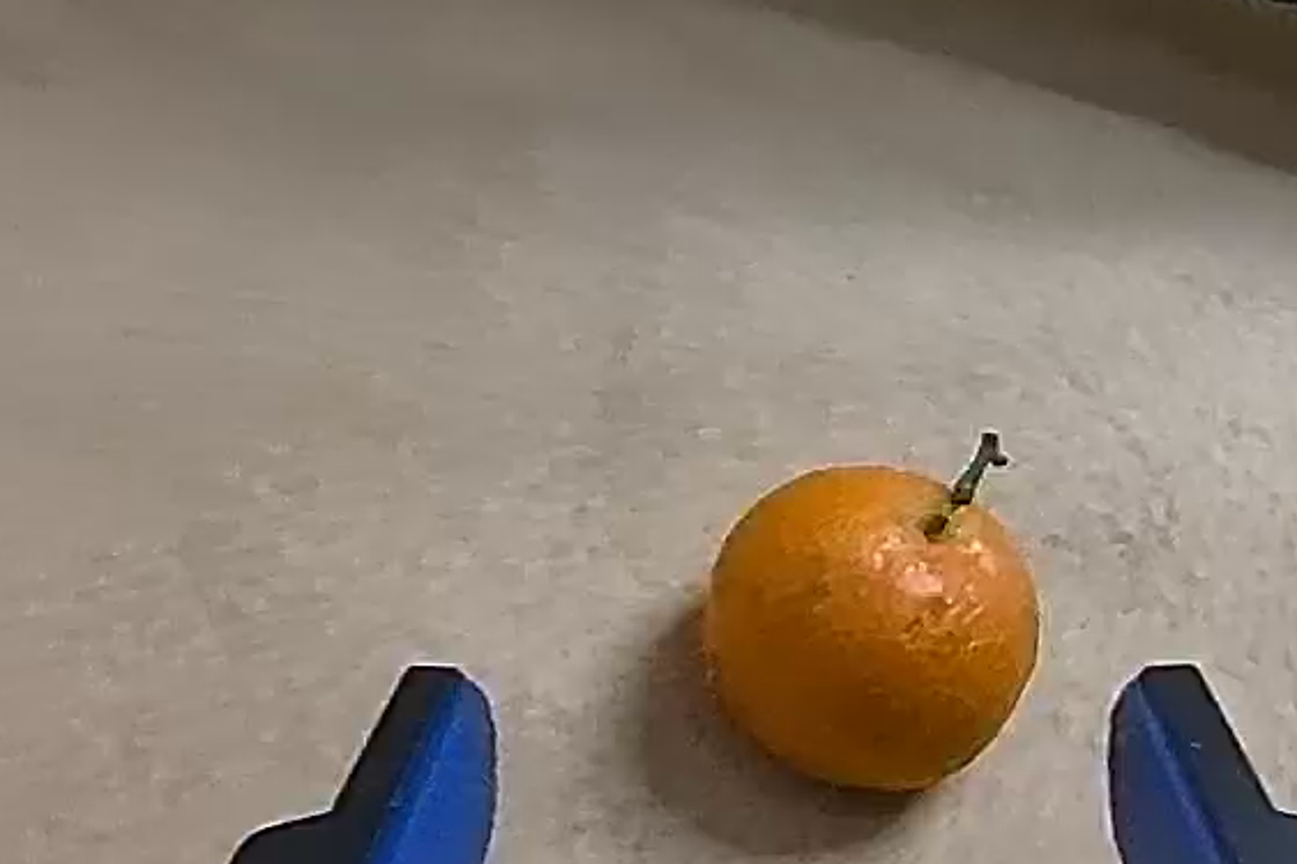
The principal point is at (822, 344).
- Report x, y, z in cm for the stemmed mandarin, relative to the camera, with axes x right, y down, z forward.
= (0.7, 2.9, 13.7)
